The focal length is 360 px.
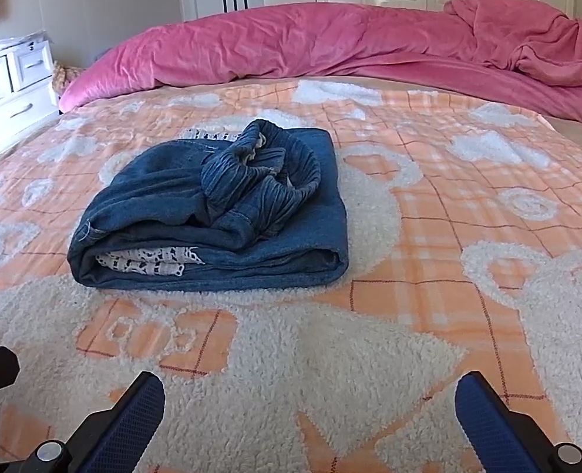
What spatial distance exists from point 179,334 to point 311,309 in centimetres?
7.5

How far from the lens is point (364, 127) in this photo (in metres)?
0.442

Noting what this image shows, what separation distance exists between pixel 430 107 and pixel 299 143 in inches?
14.12

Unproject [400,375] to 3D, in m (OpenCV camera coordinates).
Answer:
(0.051, 0.064, 0.154)

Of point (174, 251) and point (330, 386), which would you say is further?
point (174, 251)

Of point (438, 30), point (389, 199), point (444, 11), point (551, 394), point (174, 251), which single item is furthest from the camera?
point (444, 11)

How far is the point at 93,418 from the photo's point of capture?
74mm

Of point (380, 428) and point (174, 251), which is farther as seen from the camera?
point (174, 251)

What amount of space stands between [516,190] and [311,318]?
254 millimetres

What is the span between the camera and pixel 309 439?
0.134 meters

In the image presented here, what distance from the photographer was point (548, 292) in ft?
0.606

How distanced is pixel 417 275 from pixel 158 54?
91.2 cm

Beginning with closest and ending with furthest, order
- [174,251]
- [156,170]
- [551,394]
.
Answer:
[551,394]
[174,251]
[156,170]

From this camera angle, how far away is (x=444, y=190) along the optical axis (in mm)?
304

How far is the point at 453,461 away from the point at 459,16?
1068mm

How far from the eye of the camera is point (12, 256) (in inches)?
10.71

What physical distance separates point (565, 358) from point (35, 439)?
29.3 cm

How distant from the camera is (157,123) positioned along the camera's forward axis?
0.552 m

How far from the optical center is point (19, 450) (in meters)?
0.135

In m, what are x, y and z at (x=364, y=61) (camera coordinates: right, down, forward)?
(0.166, -0.412, 0.767)

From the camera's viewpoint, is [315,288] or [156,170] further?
[156,170]

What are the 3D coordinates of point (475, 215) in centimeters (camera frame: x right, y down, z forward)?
(15.1, -2.1, 27.1)

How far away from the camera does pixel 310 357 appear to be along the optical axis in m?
0.169
